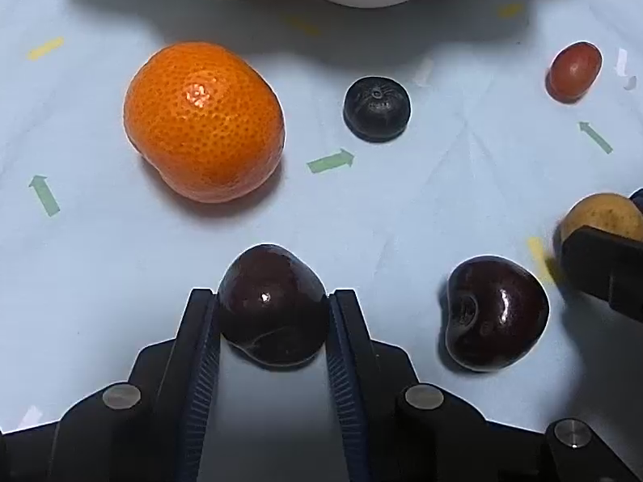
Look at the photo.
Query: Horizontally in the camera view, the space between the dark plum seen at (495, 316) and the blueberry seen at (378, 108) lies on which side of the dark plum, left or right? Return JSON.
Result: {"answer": "left"}
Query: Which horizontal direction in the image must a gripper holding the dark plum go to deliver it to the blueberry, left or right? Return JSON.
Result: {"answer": "left"}
